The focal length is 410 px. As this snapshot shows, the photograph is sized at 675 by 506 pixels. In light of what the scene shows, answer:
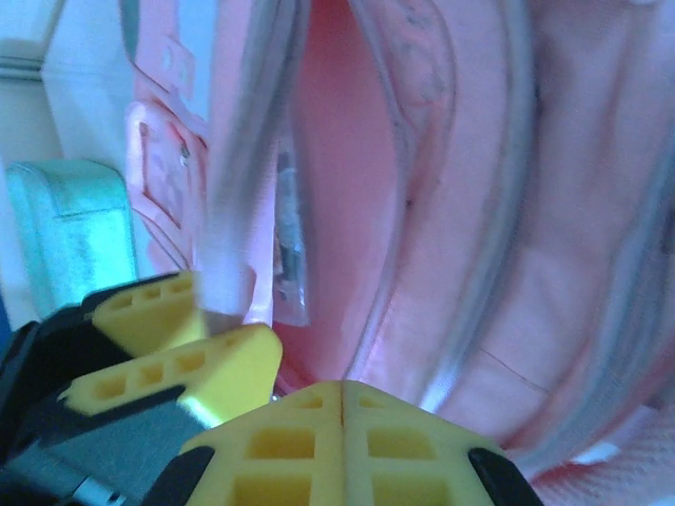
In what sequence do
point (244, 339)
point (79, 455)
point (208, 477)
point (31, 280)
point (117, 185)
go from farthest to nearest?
1. point (31, 280)
2. point (117, 185)
3. point (244, 339)
4. point (79, 455)
5. point (208, 477)

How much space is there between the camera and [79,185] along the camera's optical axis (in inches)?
20.18

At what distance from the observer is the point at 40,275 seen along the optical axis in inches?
23.57

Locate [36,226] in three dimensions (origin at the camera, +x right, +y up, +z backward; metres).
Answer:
(-0.400, 0.034, -0.549)

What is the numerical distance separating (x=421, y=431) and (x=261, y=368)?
7.8 cm

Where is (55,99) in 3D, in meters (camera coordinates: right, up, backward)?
(-0.468, 0.255, -0.686)

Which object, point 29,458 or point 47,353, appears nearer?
point 29,458

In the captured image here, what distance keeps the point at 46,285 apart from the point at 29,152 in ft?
0.978

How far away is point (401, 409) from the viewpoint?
0.074 m

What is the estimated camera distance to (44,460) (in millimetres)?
108

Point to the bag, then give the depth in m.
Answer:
(69, 227), 0.503 m

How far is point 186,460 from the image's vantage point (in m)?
0.060

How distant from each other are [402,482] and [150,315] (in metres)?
0.131

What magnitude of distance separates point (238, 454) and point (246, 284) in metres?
0.082

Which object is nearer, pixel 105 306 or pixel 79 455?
pixel 79 455

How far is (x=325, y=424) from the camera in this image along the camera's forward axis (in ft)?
0.227

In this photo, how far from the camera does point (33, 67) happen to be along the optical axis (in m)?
0.726

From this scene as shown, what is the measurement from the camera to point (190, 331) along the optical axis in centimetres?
16.6
